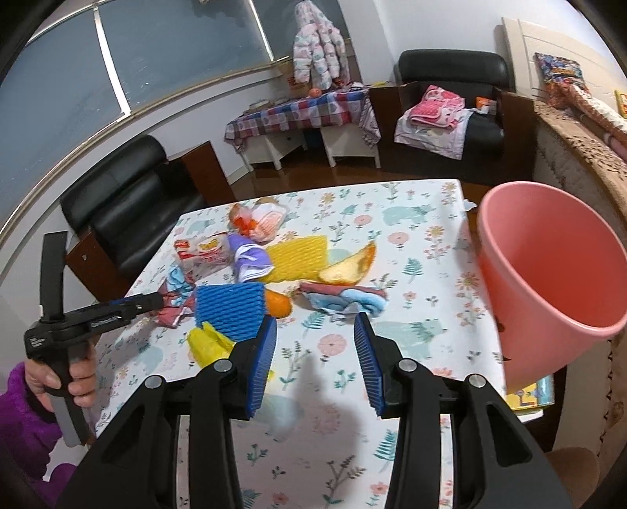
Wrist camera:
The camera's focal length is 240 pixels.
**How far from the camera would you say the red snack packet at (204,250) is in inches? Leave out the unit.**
11.5

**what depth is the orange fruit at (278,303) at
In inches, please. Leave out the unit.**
8.6

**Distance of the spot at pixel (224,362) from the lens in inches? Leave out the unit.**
3.0

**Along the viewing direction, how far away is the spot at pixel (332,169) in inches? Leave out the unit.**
64.8

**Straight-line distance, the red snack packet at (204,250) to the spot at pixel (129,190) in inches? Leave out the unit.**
53.1

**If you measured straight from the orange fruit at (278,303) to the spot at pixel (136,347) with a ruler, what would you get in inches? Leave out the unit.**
8.4

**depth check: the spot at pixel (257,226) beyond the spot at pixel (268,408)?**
yes

